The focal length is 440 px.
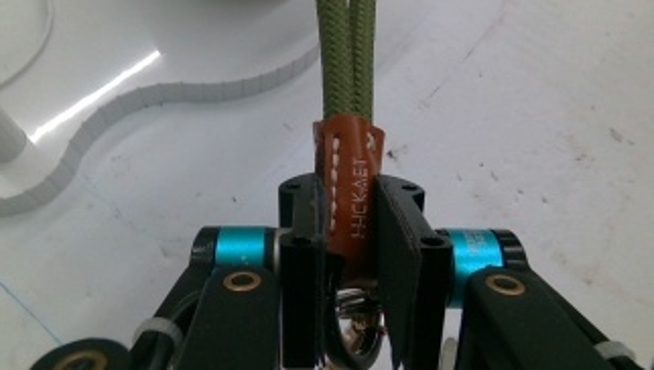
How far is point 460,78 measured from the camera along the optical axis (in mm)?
271

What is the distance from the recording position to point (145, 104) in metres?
0.222

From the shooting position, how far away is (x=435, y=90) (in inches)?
10.36

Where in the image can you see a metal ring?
(352, 338)

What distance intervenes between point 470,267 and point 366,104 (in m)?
0.049

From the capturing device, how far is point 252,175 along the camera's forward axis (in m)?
0.219

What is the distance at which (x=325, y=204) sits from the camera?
101 millimetres

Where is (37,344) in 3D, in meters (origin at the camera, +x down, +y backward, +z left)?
(0.065, -0.171, 0.118)

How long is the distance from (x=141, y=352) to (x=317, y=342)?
3.4cm

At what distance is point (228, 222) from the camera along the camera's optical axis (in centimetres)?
20.7

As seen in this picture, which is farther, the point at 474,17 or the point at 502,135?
the point at 474,17

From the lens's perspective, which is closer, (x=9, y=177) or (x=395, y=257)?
(x=395, y=257)

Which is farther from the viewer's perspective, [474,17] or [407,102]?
[474,17]

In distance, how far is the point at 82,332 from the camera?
17.7cm

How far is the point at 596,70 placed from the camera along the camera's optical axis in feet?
0.969

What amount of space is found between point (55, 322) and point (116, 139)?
0.088 metres

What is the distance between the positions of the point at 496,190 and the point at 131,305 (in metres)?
0.192

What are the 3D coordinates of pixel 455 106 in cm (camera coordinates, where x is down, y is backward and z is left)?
(-4.5, -26.1, -7.5)
